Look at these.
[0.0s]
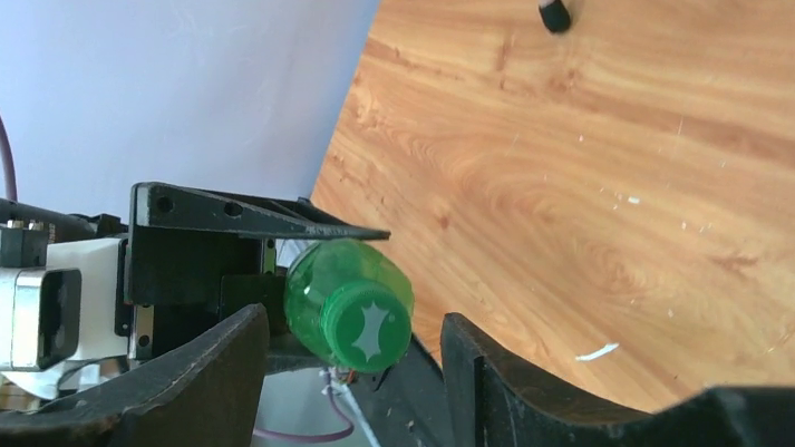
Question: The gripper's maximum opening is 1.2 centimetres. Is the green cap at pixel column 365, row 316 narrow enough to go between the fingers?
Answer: no

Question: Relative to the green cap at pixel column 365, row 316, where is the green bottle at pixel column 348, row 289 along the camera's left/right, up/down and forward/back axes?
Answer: 0.6 centimetres to the left; 0.9 centimetres up; 0.5 centimetres forward

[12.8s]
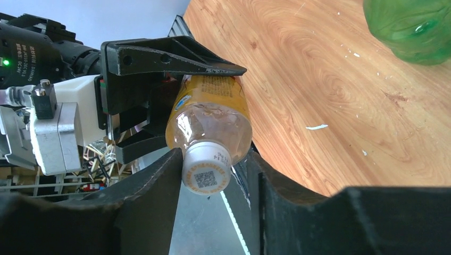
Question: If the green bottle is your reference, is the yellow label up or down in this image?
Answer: down

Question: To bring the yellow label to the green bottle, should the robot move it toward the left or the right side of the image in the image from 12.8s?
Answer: right

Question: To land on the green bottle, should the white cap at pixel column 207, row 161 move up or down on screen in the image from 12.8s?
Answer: up

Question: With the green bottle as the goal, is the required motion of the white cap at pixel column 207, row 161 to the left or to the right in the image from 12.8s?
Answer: right

